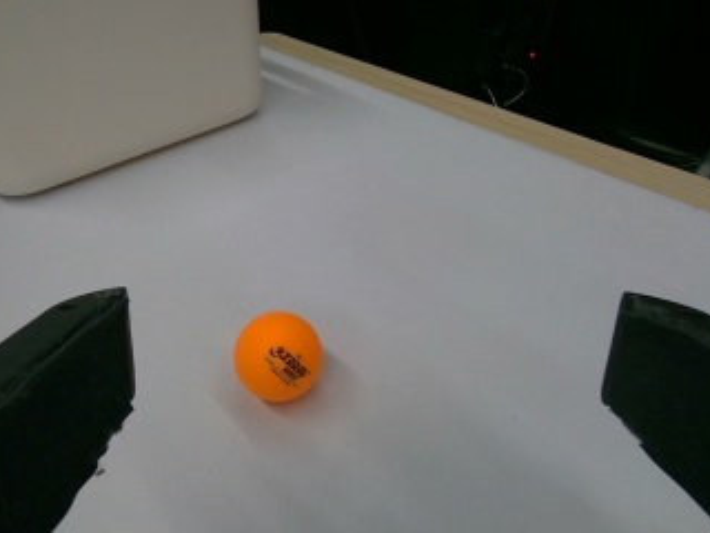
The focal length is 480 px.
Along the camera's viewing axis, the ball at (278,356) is 20 centimeters out.
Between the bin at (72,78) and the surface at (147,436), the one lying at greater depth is the bin at (72,78).
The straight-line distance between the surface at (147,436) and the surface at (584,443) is 19 centimeters.
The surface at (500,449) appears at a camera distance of 20 centimeters.
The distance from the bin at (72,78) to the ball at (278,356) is 25 centimeters.
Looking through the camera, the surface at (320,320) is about 26 centimeters away.
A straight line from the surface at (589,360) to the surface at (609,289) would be 6 centimeters long.
